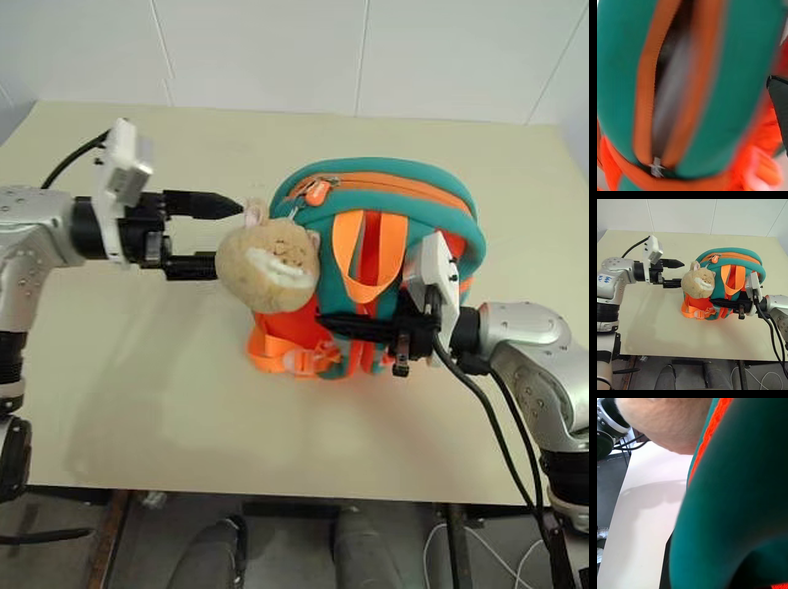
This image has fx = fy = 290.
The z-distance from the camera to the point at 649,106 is 106 millimeters.
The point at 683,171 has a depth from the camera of 117 millimeters.
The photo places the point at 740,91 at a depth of 102 millimeters.
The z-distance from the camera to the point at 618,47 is 93 millimeters.
